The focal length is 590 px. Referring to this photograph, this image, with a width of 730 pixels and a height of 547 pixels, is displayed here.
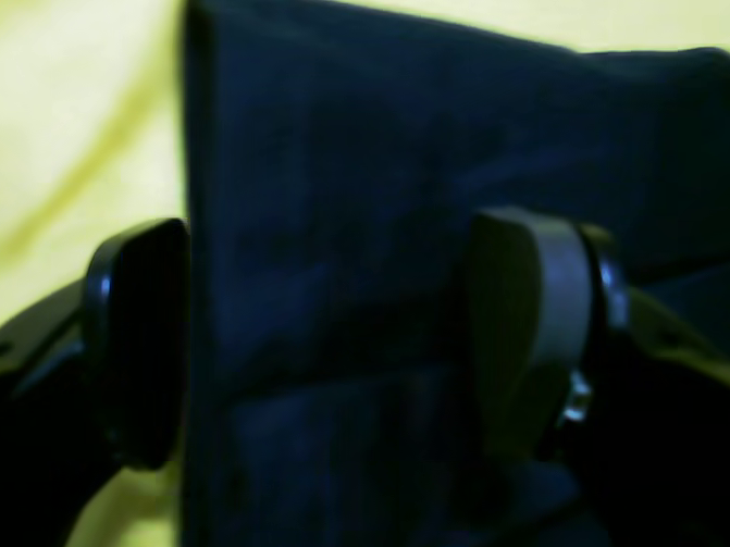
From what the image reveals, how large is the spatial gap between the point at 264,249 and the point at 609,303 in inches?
2.48

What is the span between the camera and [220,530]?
10.8 centimetres

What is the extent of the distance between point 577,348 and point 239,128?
7.8 centimetres

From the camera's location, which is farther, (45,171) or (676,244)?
(676,244)

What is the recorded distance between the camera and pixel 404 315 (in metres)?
0.127

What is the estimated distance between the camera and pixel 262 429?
11.2 centimetres

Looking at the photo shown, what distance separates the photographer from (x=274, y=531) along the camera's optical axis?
0.110 metres

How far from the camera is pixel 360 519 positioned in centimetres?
11.7

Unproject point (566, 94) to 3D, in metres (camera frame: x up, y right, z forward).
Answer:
(0.048, 0.053, 0.162)

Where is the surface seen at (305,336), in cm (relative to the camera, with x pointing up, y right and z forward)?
(-1.3, -1.2, 11.7)

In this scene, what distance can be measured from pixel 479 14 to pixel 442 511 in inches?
5.14

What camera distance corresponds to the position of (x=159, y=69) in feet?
0.426

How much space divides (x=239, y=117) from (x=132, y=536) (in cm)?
8.8

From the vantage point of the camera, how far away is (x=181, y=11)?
0.133 metres

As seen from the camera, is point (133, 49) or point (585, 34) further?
point (585, 34)

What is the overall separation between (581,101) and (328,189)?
8.2 centimetres

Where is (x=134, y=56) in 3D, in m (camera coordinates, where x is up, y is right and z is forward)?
(0.047, -0.050, 0.128)

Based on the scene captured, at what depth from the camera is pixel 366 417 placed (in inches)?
4.76

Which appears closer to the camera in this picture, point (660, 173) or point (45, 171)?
point (45, 171)

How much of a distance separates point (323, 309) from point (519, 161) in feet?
0.219

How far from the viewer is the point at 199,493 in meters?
0.108
